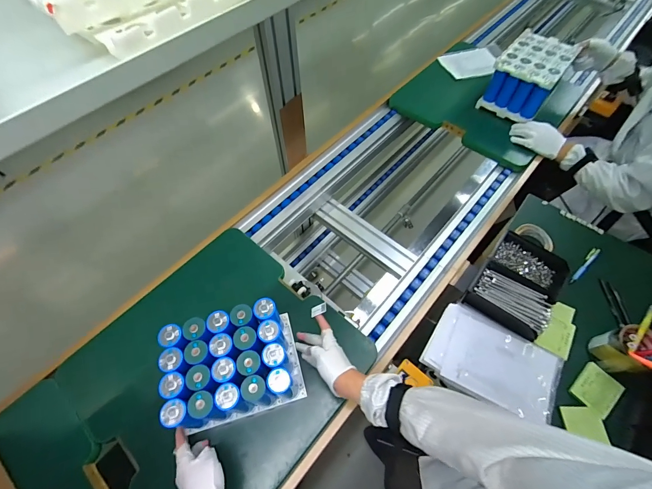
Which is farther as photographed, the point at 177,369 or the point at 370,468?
the point at 370,468

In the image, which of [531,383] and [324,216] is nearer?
[531,383]

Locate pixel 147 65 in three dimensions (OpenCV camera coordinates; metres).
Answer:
(-1.166, -1.169, 2.095)

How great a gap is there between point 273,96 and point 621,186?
96.2cm

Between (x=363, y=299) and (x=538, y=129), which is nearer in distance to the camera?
(x=538, y=129)

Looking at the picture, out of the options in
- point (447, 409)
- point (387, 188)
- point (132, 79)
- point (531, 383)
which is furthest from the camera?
point (132, 79)

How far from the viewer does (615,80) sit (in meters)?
1.135

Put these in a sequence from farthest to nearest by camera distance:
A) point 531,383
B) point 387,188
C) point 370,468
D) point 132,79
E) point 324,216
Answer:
point 132,79 > point 387,188 > point 370,468 > point 324,216 > point 531,383

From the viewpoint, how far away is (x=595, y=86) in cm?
119.0

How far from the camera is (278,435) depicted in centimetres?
64.8

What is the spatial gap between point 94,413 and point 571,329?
1.049m

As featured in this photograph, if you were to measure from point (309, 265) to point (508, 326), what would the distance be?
2.588 ft

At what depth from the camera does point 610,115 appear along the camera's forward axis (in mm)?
1208

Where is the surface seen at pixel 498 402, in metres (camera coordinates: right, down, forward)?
(0.355, 0.325, 0.662)

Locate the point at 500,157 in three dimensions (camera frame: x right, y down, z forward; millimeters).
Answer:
(557, -277, 1025)

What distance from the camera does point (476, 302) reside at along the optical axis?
0.751 metres

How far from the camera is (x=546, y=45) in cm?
104.4

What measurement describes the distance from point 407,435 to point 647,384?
1.639 feet

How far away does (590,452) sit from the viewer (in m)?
0.308

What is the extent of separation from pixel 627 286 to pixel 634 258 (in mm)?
79

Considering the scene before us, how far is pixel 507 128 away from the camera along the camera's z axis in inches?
42.42

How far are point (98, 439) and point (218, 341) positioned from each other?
1.123 ft

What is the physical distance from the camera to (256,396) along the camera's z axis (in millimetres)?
519
